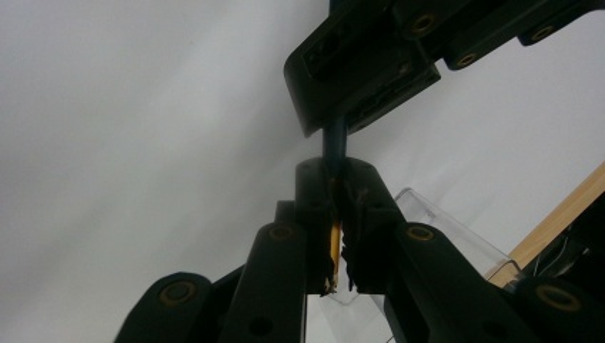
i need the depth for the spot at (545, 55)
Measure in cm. around 26.3 cm
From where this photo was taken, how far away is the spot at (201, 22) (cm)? around 17.2 cm
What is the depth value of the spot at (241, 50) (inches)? around 7.3 in
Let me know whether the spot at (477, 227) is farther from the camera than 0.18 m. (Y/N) Y
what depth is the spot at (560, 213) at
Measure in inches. around 15.8 in
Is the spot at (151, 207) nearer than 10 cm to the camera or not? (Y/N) N
